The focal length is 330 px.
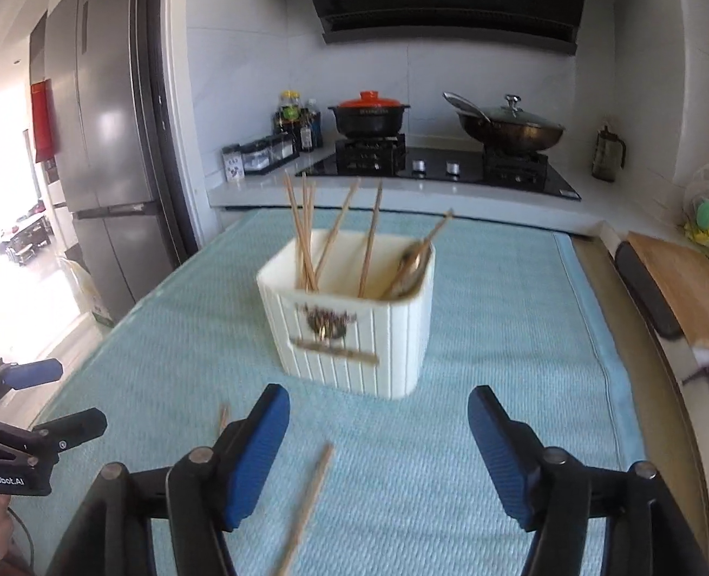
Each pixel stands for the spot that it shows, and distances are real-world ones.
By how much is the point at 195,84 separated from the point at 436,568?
1.05m

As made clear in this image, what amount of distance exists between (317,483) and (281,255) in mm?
228

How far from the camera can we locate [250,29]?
2.718 ft

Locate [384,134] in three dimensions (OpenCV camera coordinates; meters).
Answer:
(0.082, -0.449, 0.898)

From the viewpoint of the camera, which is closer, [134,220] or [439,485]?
[439,485]

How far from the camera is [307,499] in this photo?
24.2 centimetres

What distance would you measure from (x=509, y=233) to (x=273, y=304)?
1.694 ft

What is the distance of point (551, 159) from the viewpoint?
1.00 m

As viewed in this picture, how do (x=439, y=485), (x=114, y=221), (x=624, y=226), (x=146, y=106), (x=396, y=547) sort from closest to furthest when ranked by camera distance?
1. (x=396, y=547)
2. (x=439, y=485)
3. (x=624, y=226)
4. (x=146, y=106)
5. (x=114, y=221)

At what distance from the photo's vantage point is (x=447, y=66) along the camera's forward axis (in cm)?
95.2

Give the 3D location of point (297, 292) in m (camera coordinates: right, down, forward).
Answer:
(-0.050, 0.003, 0.287)

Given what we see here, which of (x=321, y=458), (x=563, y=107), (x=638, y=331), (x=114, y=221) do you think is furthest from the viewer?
(x=114, y=221)

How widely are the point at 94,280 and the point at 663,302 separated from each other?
2056 millimetres

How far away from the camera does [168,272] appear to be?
101.9 centimetres

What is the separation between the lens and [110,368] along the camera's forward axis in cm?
38.2

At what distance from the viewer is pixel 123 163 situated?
0.83 metres

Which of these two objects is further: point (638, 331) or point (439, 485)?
point (638, 331)

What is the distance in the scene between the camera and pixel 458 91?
0.99 meters

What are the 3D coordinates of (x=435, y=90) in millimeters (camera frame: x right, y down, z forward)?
(277, -713, 1019)

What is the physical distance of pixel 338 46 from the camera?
1016mm

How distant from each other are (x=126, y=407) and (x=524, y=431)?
0.43 meters

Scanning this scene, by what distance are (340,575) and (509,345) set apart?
317 millimetres

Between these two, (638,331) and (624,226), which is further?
(624,226)
